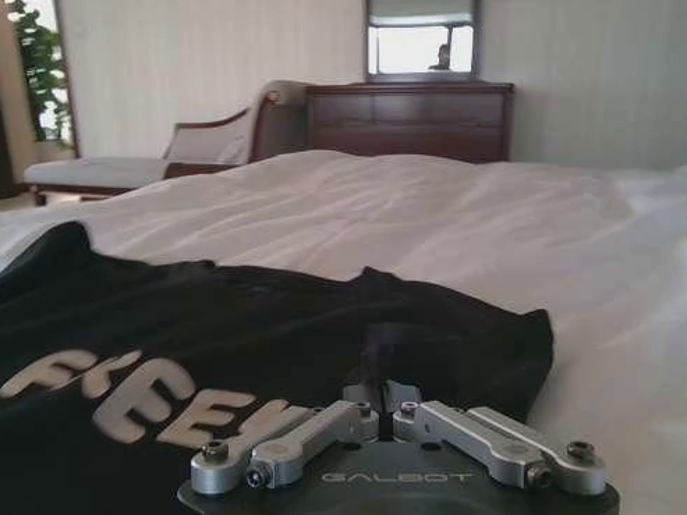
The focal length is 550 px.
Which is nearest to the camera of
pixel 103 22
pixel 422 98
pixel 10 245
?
pixel 10 245

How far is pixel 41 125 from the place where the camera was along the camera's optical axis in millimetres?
4843

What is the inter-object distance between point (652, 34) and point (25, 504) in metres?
3.554

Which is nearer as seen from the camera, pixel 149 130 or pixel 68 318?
pixel 68 318

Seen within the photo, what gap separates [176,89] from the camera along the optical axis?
3.936 metres

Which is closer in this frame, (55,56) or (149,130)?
(149,130)

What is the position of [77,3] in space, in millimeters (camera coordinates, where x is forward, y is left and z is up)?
(4003, 1932, 1849)

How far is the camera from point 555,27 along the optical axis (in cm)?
310.8

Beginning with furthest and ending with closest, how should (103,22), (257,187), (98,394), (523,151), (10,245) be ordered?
(103,22), (523,151), (257,187), (10,245), (98,394)

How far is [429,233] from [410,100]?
2.477 metres

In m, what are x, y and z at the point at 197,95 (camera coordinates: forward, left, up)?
(3.903, 1.036, 1.151)

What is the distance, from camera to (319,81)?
3.604 metres

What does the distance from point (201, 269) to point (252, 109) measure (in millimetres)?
2690

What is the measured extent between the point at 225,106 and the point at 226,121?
174 mm

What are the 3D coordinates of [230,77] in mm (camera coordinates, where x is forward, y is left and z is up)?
(3787, 775, 1241)

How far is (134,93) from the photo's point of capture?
159.48 inches

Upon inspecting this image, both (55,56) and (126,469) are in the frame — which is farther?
(55,56)

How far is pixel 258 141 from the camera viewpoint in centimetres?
306.2

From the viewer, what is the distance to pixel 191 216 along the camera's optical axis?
2.526 ft

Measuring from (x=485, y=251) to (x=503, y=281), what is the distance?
0.307ft

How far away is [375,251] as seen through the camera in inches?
23.31

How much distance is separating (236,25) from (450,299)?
3.698 m

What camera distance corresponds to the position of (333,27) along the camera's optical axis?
3483mm
